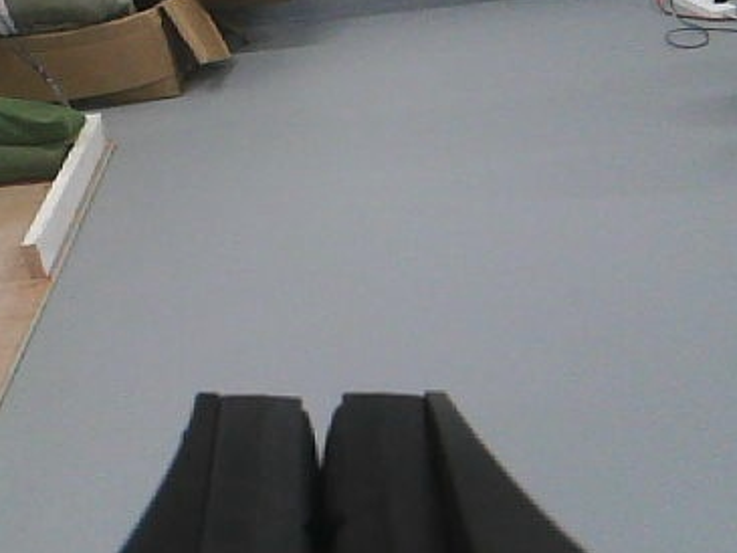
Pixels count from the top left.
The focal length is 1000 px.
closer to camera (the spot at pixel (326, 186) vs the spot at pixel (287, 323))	the spot at pixel (287, 323)
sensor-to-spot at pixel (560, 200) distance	2.0 m
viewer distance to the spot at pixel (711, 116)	2.3 m
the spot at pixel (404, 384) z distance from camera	1.5 m
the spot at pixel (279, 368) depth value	1.6 m
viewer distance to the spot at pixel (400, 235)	2.0 m
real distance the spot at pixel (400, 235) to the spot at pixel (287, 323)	0.3 m
